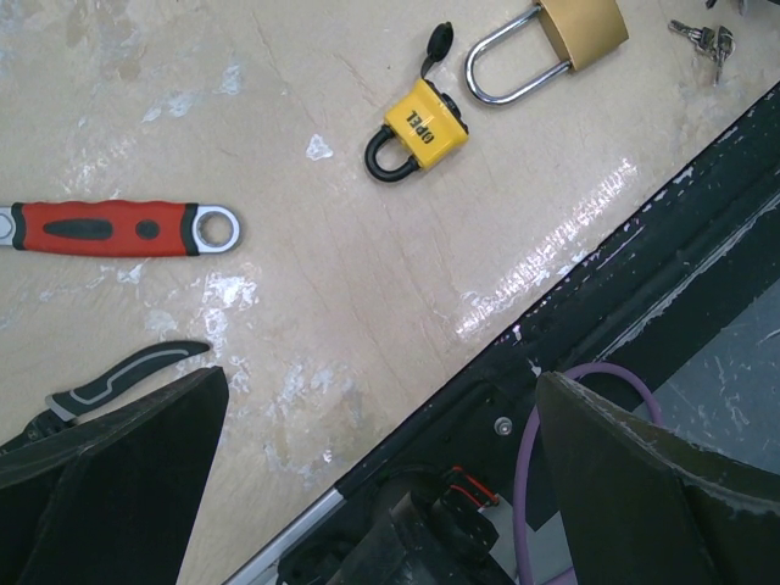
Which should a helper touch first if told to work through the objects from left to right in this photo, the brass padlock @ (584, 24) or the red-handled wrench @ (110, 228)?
The red-handled wrench
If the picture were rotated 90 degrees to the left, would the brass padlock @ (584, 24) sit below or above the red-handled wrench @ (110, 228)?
Above
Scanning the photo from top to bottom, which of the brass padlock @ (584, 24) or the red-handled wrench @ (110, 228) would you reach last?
The red-handled wrench
